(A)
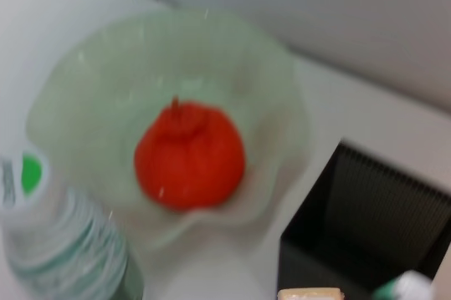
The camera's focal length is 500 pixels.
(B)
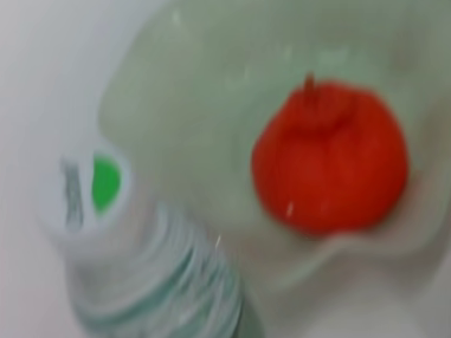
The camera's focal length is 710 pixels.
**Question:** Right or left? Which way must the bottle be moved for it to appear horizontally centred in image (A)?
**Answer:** right

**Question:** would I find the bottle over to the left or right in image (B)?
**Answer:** left

